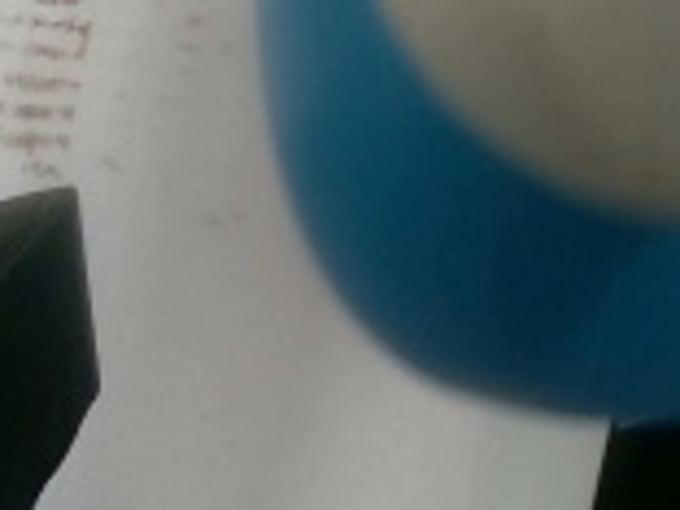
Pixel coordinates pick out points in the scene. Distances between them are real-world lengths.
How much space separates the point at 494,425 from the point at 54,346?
0.289 m

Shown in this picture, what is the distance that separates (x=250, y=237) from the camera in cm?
36.6

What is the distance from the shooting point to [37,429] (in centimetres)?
9.5

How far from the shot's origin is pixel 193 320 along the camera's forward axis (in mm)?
371

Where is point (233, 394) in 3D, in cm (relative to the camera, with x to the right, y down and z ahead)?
(-4.0, 5.3, 37.3)

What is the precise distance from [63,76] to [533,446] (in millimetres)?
230

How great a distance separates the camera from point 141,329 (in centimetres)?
37.3

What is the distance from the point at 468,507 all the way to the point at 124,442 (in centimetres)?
13.5

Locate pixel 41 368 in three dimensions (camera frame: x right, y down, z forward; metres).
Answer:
(-0.029, 0.011, 0.094)

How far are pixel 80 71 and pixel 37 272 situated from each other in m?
0.290

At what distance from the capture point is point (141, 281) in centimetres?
37.1

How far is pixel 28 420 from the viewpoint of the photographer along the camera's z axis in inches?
3.63

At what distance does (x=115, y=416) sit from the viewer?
0.378 m

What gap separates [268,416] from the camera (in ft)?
1.224

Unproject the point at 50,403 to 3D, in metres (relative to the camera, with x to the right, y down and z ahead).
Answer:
(-0.029, 0.014, 0.097)

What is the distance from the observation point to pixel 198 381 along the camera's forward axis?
0.374 m

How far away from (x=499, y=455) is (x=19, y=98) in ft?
0.754
